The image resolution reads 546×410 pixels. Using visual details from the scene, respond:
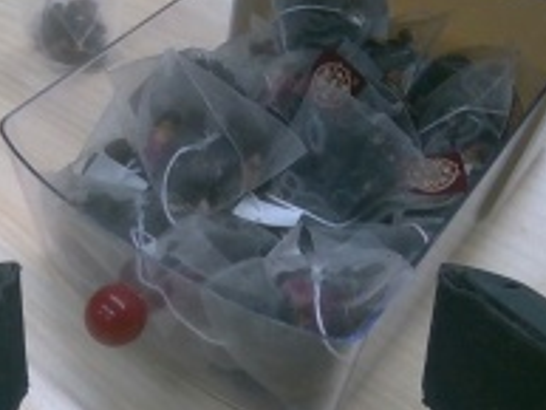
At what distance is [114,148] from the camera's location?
0.679 feet

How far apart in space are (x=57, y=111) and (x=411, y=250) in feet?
0.387

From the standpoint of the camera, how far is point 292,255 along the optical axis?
0.162 meters

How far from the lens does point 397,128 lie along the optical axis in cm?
21.7

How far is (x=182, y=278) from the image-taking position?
0.151m

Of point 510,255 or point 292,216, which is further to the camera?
point 510,255

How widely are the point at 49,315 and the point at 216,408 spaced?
0.065 metres

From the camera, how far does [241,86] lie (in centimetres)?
21.4

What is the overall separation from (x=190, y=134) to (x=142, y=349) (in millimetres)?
70

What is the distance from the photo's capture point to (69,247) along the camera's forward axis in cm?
18.0

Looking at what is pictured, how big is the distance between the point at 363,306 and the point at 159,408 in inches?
2.87

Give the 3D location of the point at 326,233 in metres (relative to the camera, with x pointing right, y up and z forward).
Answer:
(0.016, -0.009, 0.198)

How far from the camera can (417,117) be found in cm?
23.6

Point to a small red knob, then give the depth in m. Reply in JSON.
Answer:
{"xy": [117, 315], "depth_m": 0.161}

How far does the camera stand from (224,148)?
0.189m

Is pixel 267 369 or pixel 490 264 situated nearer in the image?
pixel 267 369

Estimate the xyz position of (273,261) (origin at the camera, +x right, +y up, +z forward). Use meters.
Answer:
(0.000, -0.015, 0.161)

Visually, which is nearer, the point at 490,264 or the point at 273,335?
the point at 273,335
